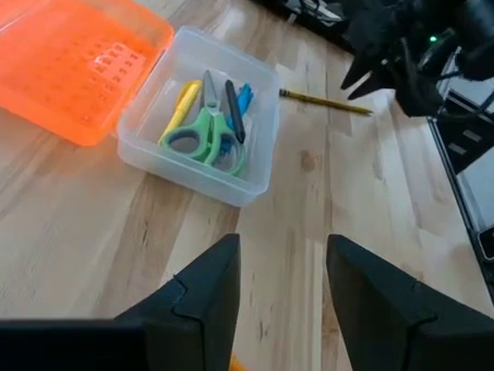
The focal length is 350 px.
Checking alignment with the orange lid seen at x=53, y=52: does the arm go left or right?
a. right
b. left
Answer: b. left
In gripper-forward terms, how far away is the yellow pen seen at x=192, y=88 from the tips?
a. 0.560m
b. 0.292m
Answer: b. 0.292m
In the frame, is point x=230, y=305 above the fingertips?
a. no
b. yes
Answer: a. no
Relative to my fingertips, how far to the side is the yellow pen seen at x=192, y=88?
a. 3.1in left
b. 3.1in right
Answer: a. 3.1in left
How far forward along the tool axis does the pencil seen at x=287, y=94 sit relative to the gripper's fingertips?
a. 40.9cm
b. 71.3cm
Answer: a. 40.9cm
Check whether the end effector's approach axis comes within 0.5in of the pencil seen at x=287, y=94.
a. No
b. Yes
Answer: a. No
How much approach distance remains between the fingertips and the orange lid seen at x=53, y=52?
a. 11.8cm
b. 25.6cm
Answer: b. 25.6cm
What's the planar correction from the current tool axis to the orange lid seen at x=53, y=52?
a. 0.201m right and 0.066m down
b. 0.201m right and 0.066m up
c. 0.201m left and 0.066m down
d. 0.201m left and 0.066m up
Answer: d. 0.201m left and 0.066m up
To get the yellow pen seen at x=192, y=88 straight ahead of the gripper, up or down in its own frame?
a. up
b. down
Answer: a. up
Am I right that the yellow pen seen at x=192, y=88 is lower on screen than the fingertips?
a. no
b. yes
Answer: a. no
